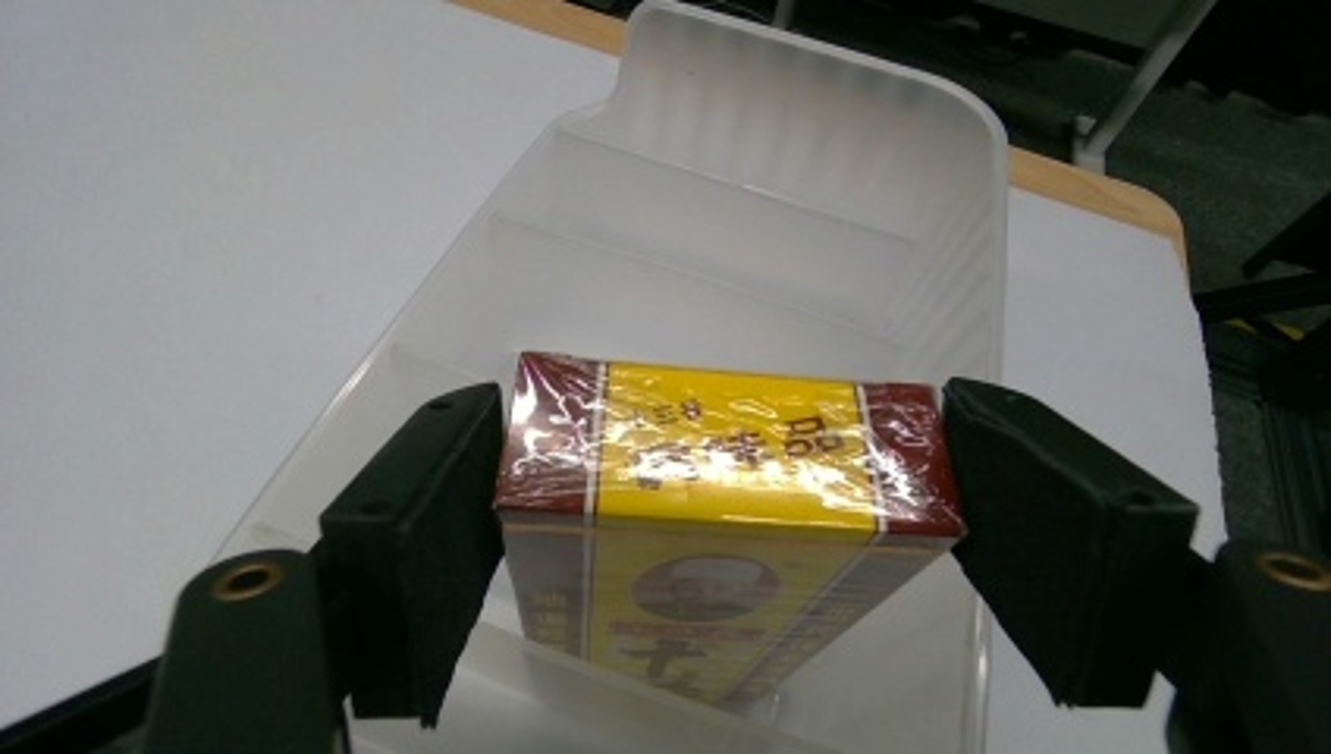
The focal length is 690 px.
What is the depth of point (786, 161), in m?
0.250
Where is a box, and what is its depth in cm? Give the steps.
Pixel: (726, 501)
Edges: (501, 517), (936, 554)
Size in the image = √((936 - 501)² + (554 - 517)²) = 437 px
Real size ≈ 4.9 cm
Distance = focal length · real size / size in the image = 690 · 4.9 / 437 = 7.7 cm
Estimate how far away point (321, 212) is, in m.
0.279
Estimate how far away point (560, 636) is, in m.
0.114
